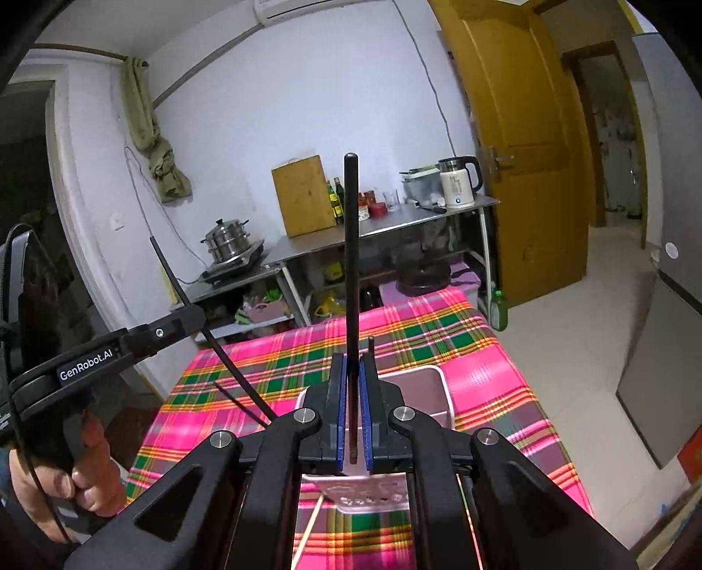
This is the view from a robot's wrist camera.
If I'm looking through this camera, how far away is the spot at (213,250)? 136.1 centimetres
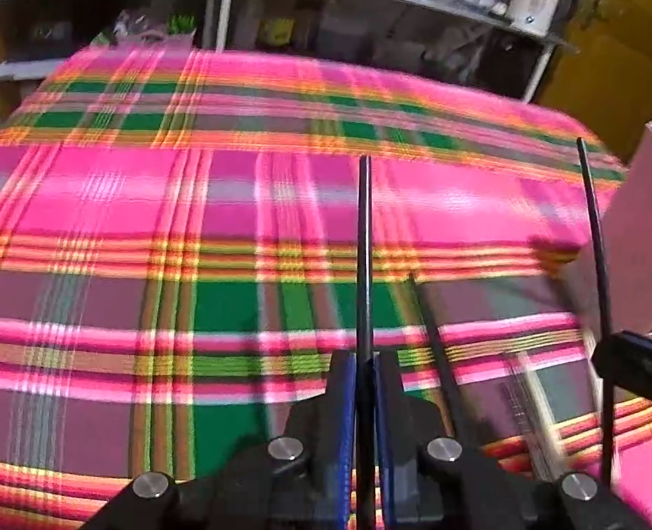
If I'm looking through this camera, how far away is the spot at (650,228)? 22.2 centimetres
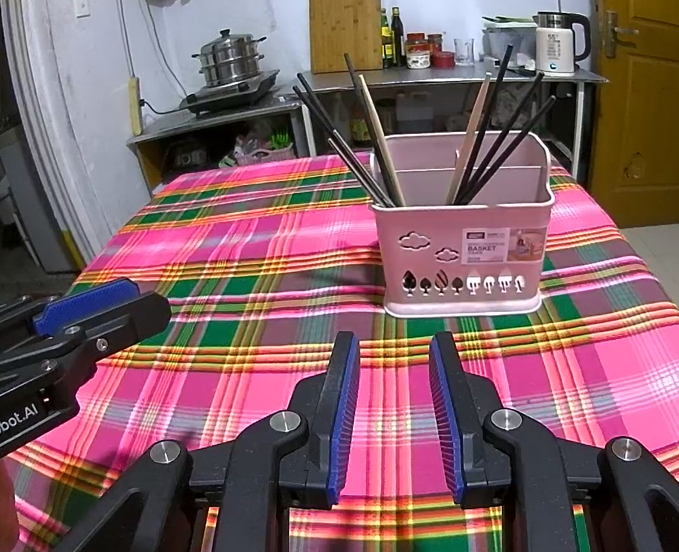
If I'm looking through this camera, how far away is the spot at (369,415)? 28.4 centimetres
